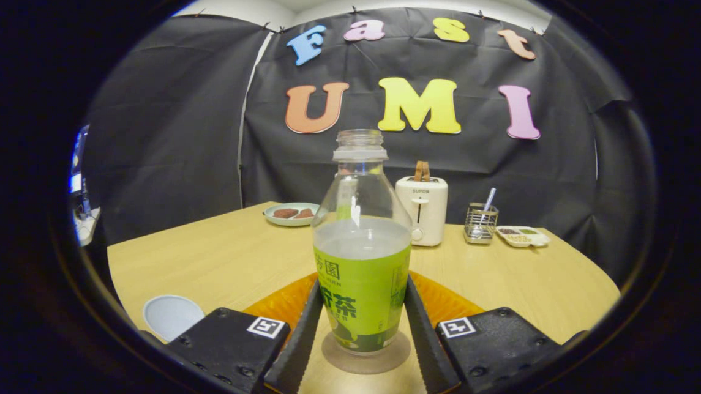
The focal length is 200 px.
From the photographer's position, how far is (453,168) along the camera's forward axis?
0.62m

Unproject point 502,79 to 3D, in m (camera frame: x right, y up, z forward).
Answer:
(0.602, 0.548, 0.460)

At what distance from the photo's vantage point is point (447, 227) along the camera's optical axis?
1.745 feet

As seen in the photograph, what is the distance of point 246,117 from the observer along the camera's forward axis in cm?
89.7

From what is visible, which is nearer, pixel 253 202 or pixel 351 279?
pixel 351 279

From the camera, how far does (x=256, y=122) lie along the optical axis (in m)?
0.87

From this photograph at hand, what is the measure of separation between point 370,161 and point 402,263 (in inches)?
2.76

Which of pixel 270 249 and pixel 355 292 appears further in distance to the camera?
pixel 270 249

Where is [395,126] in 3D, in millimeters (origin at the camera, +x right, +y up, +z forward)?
(164, 305, 684)

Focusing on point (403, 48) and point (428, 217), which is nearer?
point (428, 217)

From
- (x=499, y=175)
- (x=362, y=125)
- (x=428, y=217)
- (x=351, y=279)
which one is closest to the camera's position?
(x=351, y=279)

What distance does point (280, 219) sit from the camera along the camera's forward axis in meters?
0.56

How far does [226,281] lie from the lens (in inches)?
10.48

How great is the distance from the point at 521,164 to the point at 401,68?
25.76 inches

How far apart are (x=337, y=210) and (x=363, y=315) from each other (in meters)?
0.08

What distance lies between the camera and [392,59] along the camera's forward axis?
2.072 feet

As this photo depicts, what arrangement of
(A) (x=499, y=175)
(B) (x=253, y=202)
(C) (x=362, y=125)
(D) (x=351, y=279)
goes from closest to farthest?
(D) (x=351, y=279) < (A) (x=499, y=175) < (C) (x=362, y=125) < (B) (x=253, y=202)

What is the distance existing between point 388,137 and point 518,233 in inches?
22.97

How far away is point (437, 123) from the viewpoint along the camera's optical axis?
624 mm

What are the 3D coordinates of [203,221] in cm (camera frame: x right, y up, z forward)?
(-55.4, -10.8, 57.8)

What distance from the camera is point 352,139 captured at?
0.11m

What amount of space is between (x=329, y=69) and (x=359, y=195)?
935 millimetres

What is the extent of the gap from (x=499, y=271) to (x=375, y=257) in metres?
0.34
